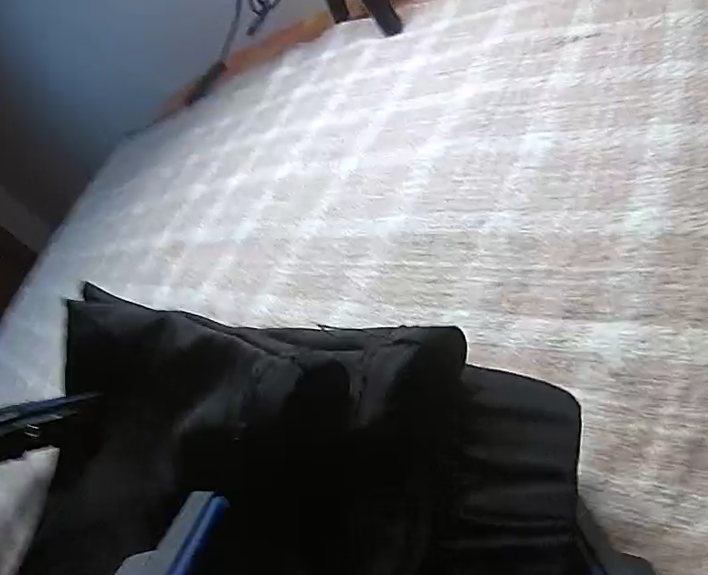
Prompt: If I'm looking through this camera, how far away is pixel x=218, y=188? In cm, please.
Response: 32.9 cm

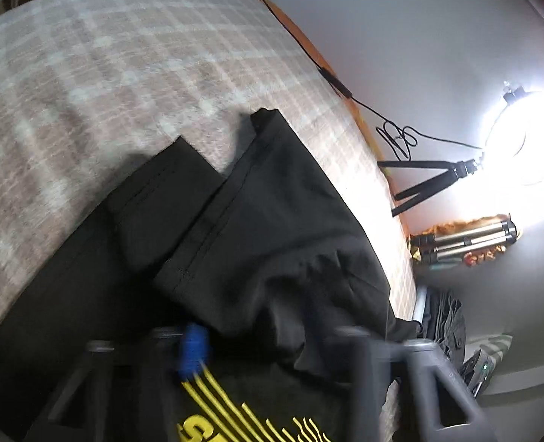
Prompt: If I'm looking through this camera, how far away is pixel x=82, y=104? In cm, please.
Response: 8.3 cm

